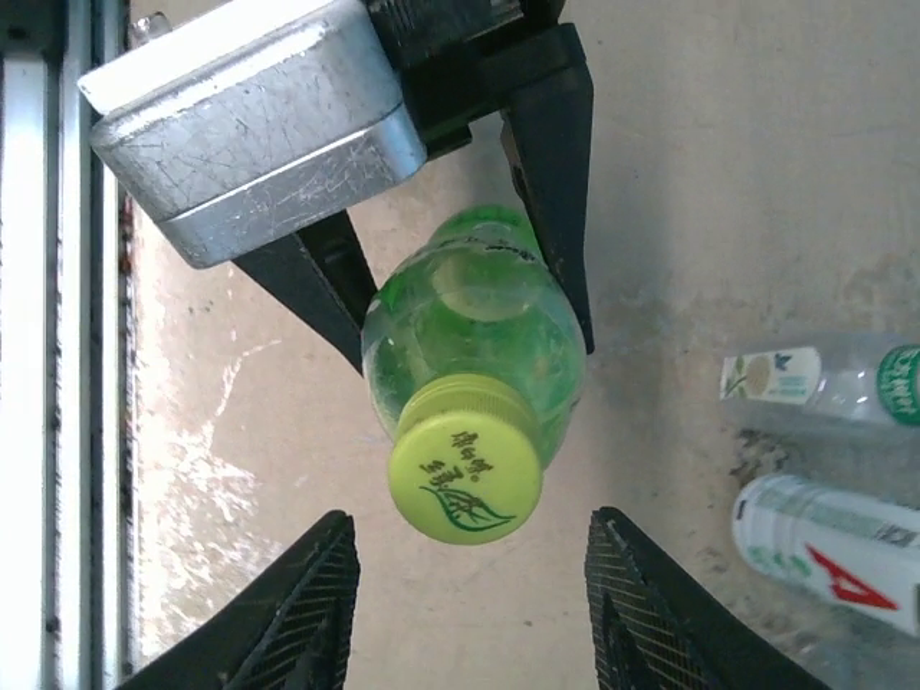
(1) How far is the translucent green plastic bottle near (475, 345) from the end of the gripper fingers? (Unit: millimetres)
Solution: 50 millimetres
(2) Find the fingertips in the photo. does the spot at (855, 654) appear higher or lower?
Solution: lower
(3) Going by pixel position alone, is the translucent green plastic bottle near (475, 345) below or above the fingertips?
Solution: above
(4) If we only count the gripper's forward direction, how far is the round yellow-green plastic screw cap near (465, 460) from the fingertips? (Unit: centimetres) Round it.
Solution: 1 centimetre
